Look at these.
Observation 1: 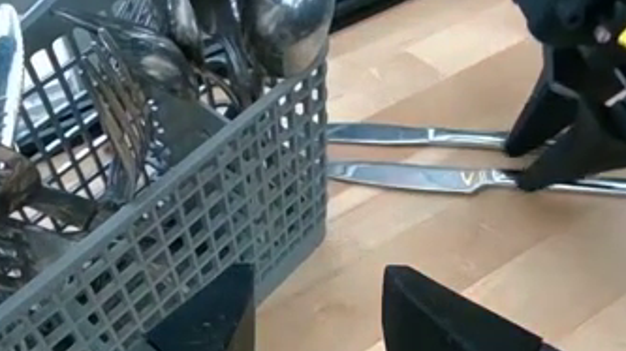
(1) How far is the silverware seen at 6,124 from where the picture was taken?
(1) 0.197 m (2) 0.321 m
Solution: (1)
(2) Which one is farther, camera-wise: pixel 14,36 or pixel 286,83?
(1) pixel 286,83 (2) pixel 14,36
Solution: (1)
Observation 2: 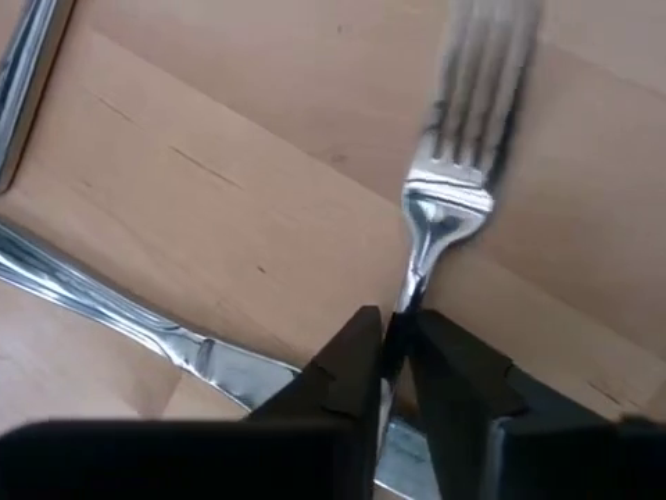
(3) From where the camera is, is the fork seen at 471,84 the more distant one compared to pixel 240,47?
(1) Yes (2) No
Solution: (2)
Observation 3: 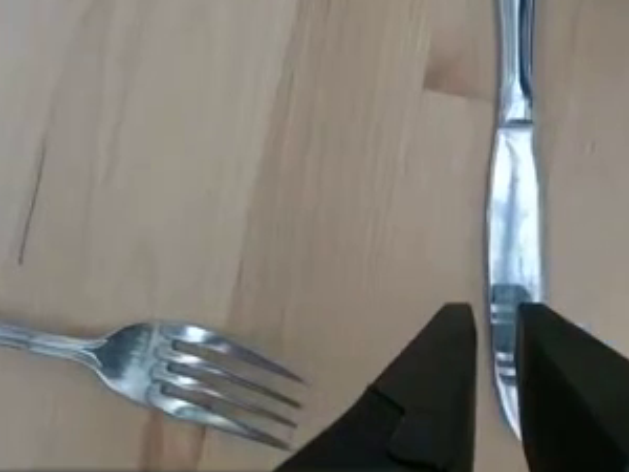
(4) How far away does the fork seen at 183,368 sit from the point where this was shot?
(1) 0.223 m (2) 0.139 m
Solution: (1)
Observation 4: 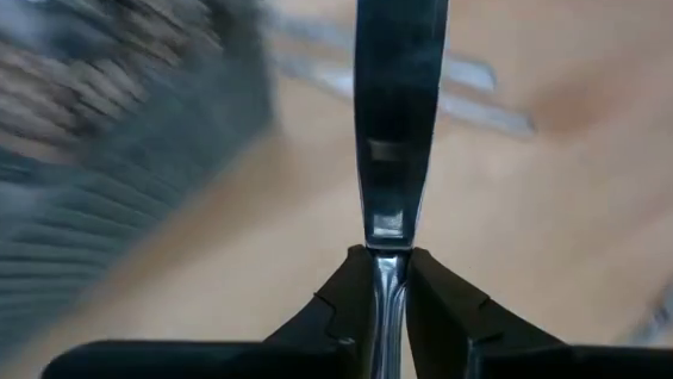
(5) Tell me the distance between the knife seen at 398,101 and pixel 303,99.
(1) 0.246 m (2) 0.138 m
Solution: (1)
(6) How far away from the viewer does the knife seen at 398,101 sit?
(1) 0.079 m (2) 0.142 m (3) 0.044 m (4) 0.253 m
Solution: (1)
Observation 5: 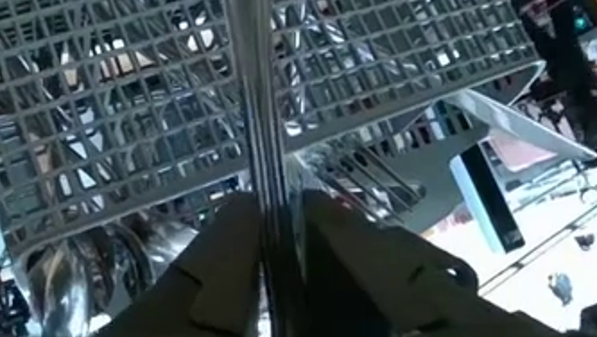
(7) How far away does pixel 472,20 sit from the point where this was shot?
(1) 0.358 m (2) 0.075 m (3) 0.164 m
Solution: (1)
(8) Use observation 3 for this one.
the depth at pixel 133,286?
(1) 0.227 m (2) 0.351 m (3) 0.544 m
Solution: (1)
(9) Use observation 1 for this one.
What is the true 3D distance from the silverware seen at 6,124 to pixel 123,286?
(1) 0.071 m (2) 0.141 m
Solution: (1)
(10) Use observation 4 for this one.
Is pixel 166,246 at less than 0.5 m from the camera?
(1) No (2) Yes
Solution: (2)
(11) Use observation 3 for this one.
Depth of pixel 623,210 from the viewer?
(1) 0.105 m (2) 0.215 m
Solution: (2)
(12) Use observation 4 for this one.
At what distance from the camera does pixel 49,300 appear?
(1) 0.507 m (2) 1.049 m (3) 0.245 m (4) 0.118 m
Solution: (3)
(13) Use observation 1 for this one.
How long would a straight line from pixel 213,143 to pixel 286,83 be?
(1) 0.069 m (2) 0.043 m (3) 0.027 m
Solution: (2)
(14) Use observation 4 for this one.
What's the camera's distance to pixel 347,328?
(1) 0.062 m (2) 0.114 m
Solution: (1)
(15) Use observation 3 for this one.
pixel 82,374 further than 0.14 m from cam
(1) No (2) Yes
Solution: (2)
